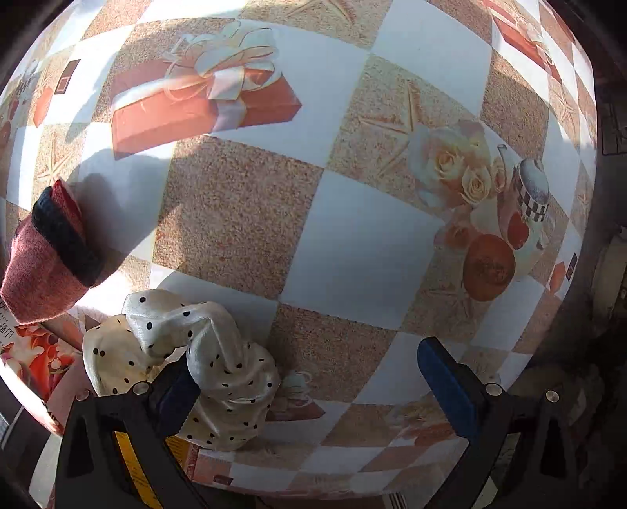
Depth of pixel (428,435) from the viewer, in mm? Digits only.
183
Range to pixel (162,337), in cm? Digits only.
7.8
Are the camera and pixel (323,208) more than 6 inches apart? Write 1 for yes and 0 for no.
0
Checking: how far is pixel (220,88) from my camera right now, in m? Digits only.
0.081
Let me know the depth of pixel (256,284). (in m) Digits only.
0.114
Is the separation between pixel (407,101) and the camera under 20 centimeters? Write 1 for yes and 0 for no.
1
